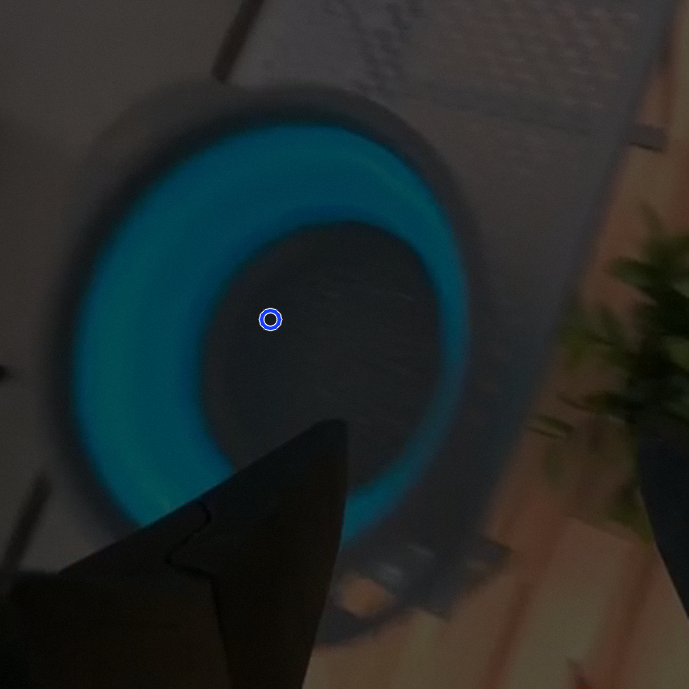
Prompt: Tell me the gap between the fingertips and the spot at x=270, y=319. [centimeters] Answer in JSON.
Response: {"result_cm": 22}

